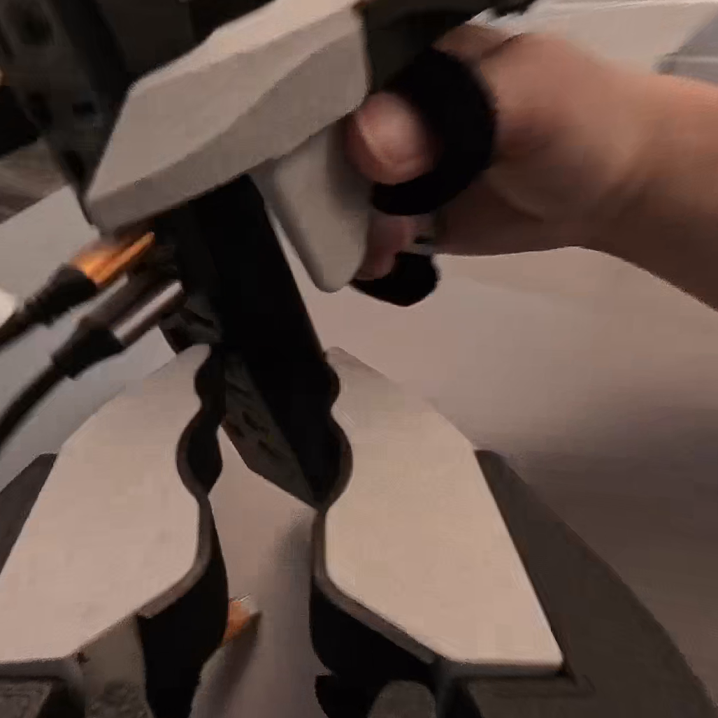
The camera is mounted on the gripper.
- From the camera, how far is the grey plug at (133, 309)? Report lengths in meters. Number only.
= 0.107
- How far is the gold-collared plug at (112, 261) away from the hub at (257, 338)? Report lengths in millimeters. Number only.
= 37
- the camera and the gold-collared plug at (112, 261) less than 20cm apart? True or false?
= True
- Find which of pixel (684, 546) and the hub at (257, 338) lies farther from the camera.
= pixel (684, 546)
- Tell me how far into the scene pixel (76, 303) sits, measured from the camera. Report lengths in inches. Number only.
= 3.9
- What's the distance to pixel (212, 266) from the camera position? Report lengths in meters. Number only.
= 0.113
